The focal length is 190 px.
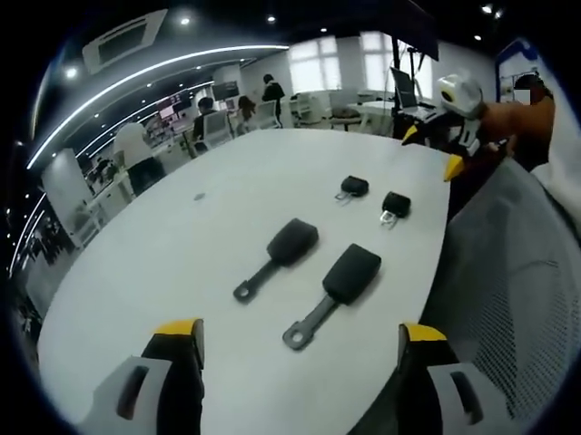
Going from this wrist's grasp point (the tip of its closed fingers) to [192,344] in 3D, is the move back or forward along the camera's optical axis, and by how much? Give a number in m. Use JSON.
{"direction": "back", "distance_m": 0.047}

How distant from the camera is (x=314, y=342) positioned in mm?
186

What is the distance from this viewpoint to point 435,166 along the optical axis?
44.9 centimetres

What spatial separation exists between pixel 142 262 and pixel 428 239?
1.846ft

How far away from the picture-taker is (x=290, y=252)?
27.1cm

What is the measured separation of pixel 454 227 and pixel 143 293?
1.906 feet

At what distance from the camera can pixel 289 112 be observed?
3.626m

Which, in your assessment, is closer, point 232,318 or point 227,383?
point 227,383

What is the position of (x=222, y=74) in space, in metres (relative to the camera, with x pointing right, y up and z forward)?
(-2.173, 4.509, 3.875)

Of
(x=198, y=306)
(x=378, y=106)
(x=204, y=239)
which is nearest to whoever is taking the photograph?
(x=198, y=306)

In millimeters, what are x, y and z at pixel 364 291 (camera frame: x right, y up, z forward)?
(84, -78, 224)

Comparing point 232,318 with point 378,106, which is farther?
point 378,106

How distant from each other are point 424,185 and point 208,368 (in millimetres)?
535

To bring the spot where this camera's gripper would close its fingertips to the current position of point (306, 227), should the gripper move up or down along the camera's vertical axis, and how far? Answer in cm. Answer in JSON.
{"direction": "up", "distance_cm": 6.3}

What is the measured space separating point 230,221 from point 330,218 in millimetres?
195

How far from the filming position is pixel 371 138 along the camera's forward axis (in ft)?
2.189

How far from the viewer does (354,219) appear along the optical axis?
0.325 metres

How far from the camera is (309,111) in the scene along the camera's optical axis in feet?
12.592

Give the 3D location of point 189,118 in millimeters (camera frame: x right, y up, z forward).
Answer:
(-2472, 2552, 3309)

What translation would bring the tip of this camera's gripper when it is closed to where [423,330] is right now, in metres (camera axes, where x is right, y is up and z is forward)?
(0.066, 0.003, -0.036)

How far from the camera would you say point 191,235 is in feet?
1.166

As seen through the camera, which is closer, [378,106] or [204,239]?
[204,239]

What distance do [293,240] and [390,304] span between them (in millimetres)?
160

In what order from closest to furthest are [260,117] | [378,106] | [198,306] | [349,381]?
1. [349,381]
2. [198,306]
3. [378,106]
4. [260,117]

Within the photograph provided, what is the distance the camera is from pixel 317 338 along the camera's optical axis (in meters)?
0.189

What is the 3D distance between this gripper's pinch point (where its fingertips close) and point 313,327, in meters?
0.099

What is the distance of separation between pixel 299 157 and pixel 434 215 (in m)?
0.427
